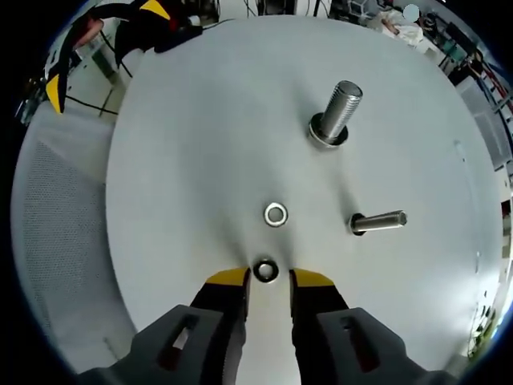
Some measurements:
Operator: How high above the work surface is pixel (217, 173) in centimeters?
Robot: It's 0 centimeters up.
